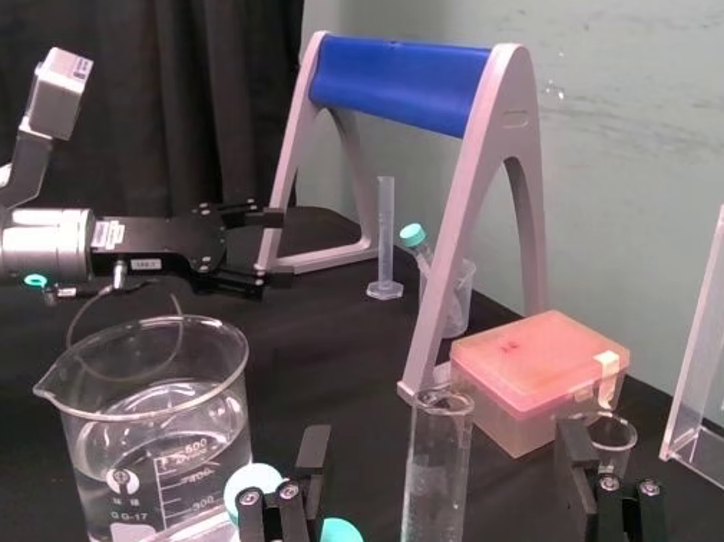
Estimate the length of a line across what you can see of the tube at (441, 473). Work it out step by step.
Real span ≈ 1.9 cm
Edges: (405, 470), (468, 476)
Apparent span = sqrt((468 - 405)^2 + (476 - 470)^2) = 63 px
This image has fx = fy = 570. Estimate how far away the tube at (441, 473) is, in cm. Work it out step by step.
Distance = focal length * real span / apparent span = 570 * 1.9 / 63 = 17.2 cm
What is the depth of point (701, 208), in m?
0.69
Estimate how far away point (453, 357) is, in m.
0.44
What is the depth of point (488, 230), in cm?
101.2
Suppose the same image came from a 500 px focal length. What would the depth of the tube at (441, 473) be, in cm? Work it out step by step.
Distance = focal length * real span / apparent span = 500 * 1.9 / 63 = 15.1 cm
